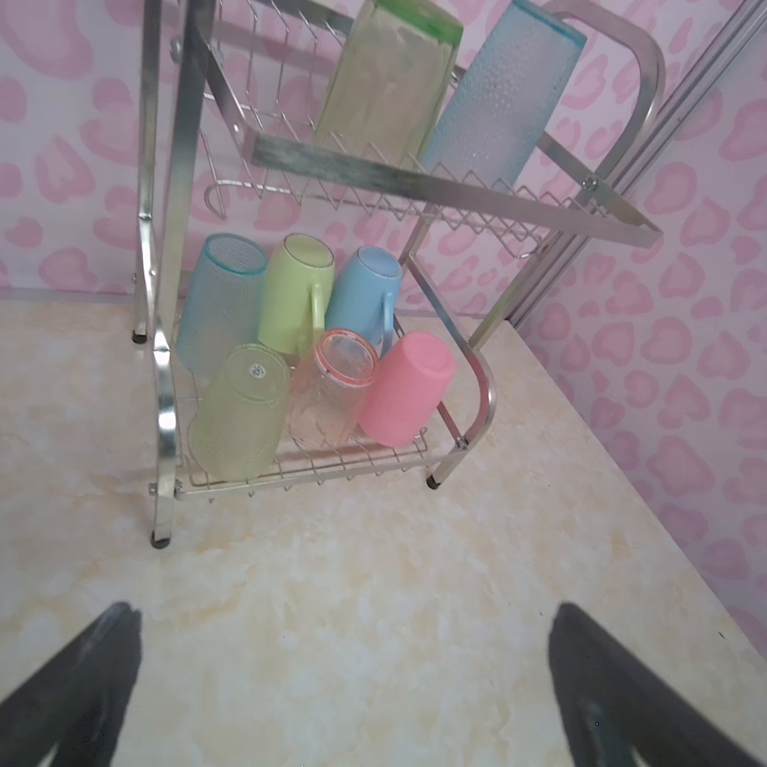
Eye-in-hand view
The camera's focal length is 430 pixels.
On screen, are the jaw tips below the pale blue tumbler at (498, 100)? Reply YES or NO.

YES.

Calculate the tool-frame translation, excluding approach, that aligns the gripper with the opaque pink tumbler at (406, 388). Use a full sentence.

It's 6.8 cm to the right and 10.1 cm down in the gripper's frame.

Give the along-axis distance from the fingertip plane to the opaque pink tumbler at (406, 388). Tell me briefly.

Around 30.3 cm forward.

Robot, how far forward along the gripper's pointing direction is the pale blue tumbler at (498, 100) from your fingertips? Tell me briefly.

The pale blue tumbler at (498, 100) is 29.4 cm ahead.

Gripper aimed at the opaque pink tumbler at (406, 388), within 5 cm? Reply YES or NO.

NO.

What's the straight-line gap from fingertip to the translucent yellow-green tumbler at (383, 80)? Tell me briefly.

Distance is 29.1 cm.

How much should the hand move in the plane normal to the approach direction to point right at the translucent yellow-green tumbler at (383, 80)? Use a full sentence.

The gripper should go 3.2 cm to the right and 12.6 cm up.

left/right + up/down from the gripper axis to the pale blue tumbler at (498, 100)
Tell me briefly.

Shift 11.8 cm to the right and 12.0 cm up.

